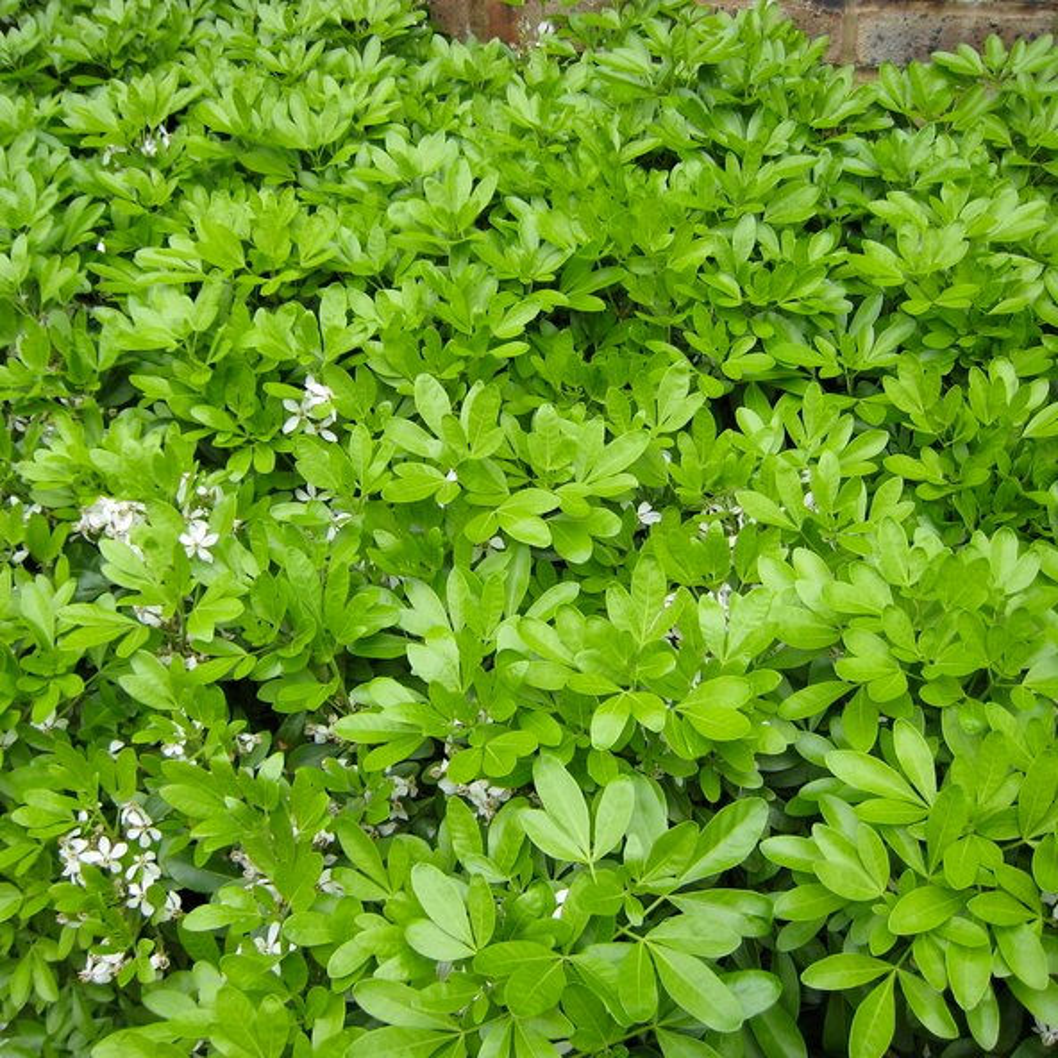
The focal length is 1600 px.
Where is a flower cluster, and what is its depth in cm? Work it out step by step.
Location: (122, 862)
Edges: (77, 826), (179, 906)
Apparent size = √((179 − 77)² + (906 − 826)²) = 130 px
Physical size ≈ 7.4 cm
Distance from the camera = focal length × physical size / apparent size = 1600 × 7.4 / 130 = 91.1 cm
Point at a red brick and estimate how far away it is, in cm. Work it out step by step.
Location: (940, 29)
Edges: (856, 38), (1057, 18)
Apparent size = √((1057 − 856)² + (38 − 18)²) = 202 px
Physical size ≈ 20.0 cm
Distance from the camera = focal length × physical size / apparent size = 1600 × 20.0 / 202 = 158.4 cm
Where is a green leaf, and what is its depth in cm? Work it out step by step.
Location: (563, 801)
Edges: (540, 755), (588, 856)
Apparent size = √((588 − 540)² + (856 − 755)²) = 112 px
Physical size ≈ 5.8 cm
Distance from the camera = focal length × physical size / apparent size = 1600 × 5.8 / 112 = 82.9 cm
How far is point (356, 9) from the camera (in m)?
1.549
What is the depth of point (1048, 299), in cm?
113.5
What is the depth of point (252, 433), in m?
1.062
